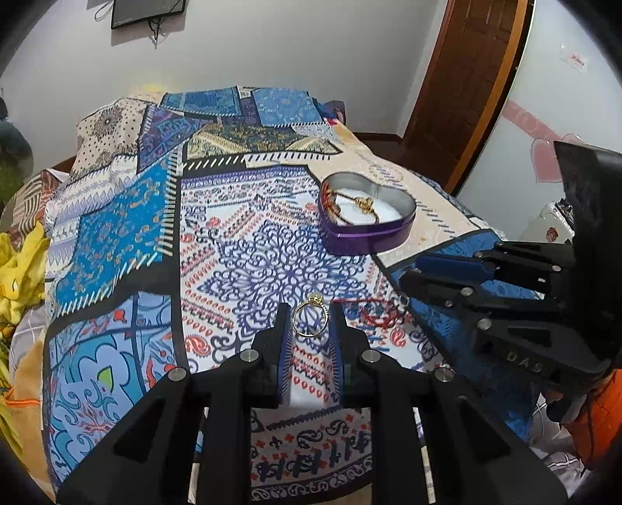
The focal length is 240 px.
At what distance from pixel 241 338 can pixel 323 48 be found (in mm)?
1695

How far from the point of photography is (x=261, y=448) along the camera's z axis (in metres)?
0.092

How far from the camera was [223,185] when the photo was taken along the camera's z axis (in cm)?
26.4

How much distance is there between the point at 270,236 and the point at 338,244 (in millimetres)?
65

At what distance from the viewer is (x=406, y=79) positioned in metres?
1.567

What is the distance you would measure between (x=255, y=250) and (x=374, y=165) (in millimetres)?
233

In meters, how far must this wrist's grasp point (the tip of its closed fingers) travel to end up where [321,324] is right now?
0.041

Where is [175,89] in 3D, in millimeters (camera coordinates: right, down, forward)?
(-759, -896, 944)

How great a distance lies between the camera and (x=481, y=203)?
1012 millimetres

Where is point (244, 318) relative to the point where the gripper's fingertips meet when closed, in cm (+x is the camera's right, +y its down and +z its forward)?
(-4.4, 1.0, 1.8)

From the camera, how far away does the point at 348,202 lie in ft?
0.791

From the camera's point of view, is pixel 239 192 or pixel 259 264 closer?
pixel 259 264

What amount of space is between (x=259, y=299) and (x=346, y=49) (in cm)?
175.8

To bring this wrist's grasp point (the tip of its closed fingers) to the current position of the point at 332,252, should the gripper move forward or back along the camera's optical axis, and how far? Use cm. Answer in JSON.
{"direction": "forward", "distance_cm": 8.2}

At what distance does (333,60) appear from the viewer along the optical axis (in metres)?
1.234

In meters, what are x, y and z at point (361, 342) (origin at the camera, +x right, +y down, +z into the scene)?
(0.020, 0.037, 0.089)

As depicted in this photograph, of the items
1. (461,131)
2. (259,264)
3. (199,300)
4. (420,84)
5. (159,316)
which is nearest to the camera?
(159,316)

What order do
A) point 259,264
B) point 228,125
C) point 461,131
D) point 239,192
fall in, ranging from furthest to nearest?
point 461,131, point 228,125, point 239,192, point 259,264

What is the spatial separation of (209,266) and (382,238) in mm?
149

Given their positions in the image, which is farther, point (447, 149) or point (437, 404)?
point (447, 149)

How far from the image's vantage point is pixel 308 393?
0.383 feet

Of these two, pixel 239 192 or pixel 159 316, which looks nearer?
pixel 159 316

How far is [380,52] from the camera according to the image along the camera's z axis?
1283mm

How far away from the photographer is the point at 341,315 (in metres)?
0.108

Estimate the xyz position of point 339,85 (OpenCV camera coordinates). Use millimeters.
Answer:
(203, -1189, 1422)

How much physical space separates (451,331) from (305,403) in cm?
12.9

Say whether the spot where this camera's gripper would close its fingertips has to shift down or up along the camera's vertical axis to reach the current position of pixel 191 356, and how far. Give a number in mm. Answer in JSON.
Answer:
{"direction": "down", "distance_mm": 25}
